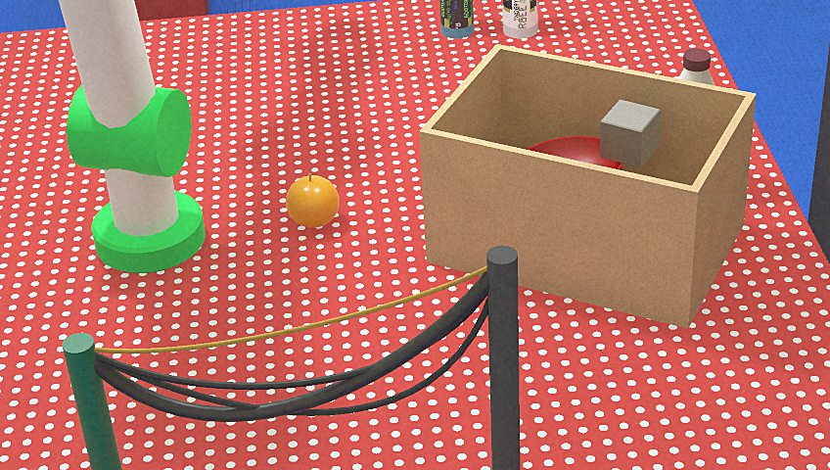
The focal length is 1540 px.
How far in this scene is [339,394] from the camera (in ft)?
4.18

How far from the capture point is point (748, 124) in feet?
5.36

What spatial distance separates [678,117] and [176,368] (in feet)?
1.98

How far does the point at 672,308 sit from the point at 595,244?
104mm

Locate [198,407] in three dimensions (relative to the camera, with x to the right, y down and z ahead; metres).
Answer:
(-0.181, 0.144, 1.289)

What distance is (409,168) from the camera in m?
1.86

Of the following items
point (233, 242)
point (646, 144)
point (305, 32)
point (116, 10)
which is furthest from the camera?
point (305, 32)

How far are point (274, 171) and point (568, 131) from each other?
36.3 centimetres

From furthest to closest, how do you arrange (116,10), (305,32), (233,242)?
(305,32), (233,242), (116,10)

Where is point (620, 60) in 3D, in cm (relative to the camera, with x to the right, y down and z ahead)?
(27.2, -23.1, 204.7)

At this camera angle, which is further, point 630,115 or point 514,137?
point 514,137

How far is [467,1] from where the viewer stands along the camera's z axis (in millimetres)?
2089

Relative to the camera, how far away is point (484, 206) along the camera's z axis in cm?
162.4

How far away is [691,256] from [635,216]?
6.8cm

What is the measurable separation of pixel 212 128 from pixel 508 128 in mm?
398

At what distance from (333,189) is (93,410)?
0.54 metres

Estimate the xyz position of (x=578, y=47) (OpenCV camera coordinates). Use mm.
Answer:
(221, -252, 2080)

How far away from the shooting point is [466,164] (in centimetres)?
160.3

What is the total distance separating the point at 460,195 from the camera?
1630 mm

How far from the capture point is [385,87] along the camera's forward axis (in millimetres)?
2019

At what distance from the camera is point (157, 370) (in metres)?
1.58

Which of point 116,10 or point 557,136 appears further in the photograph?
point 557,136

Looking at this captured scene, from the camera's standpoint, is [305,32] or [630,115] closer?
[630,115]
